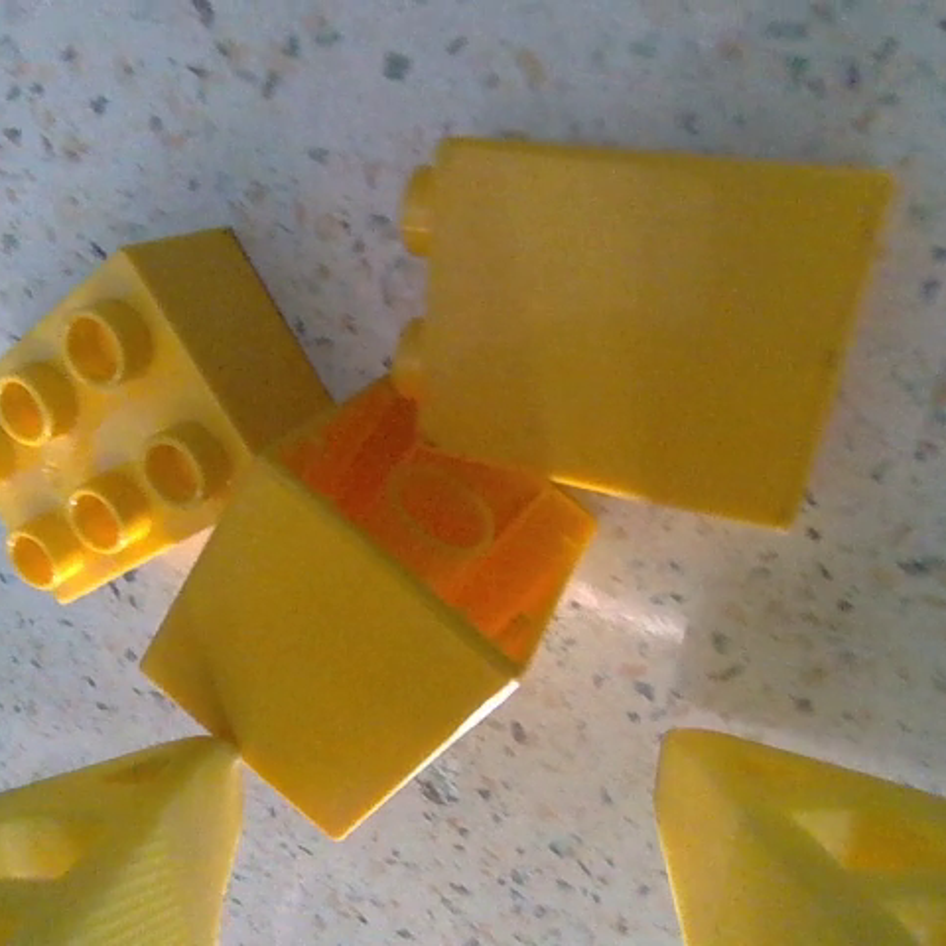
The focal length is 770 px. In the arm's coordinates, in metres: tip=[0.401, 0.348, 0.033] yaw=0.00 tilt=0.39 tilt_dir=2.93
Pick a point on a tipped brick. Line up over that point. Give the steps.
Tipped brick: at (332, 671)
Where the gripper would land: (498, 673)
Offset right in the image ~ -0.010 m
Offset up in the image ~ 0.018 m
Image right, in the arm's axes = (cos(yaw), sin(yaw)) = (cos(0.00), sin(0.00)) = (1.000, 0.000)
Image up, in the arm's axes = (-sin(yaw), cos(yaw)) = (0.000, 1.000)
Move = offset right * image right + offset up * image up = -0.010 * (1.000, 0.000) + 0.018 * (0.000, 1.000) = (-0.010, 0.018) m
New position = tip + move = (0.401, 0.348) + (-0.010, 0.018) = (0.391, 0.366) m
Distance to move = sqrt((-0.010)**2 + 0.018**2) = 0.021 m
Lined up before the move (within 0.02 m)? 0.021 >= 0.02, so no
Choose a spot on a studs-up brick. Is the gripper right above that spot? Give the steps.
Studs-up brick: at (117, 424)
Where the gripper would land: (498, 673)
Offset right in the image ~ -0.042 m
Offset up in the image ~ 0.039 m
Image right, in the arm's axes = (cos(yaw), sin(yaw)) = (cos(0.00), sin(0.00)) = (1.000, 0.000)
Image up, in the arm's axes = (-sin(yaw), cos(yaw)) = (0.000, 1.000)
Move = offset right * image right + offset up * image up = -0.042 * (1.000, 0.000) + 0.039 * (0.000, 1.000) = (-0.042, 0.039) m
New position = tip + move = (0.401, 0.348) + (-0.042, 0.039) = (0.359, 0.387) m
Distance to move = sqrt((-0.042)**2 + 0.039**2) = 0.057 m
Lined up (within 0.02 m)? 0.057 >= 0.02, so no
